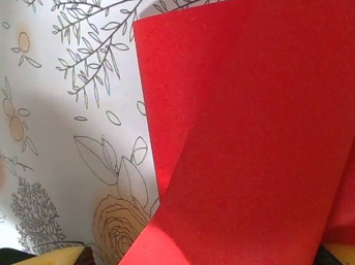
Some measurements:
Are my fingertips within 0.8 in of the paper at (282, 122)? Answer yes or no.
No

